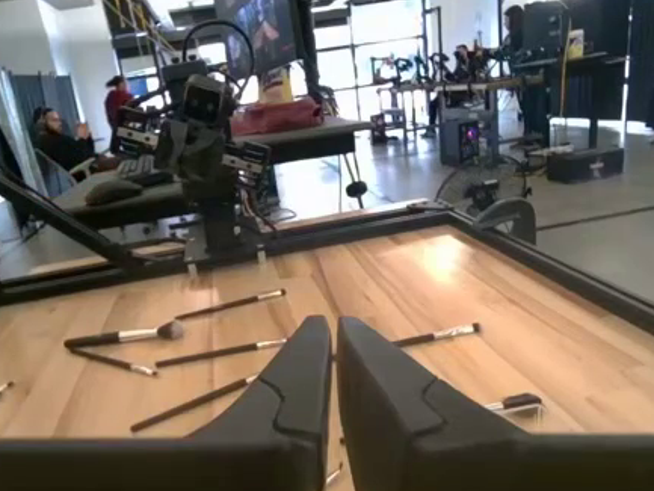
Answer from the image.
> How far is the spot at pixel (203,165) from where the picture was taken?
approximately 1.8 feet
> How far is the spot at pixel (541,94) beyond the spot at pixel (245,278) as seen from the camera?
approximately 12.4 feet
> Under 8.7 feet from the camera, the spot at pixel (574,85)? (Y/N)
N
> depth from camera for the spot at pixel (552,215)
approximately 10.8 feet
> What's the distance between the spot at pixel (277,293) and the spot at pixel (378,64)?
approximately 14.6 feet
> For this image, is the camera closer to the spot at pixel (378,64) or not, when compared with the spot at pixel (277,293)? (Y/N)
N
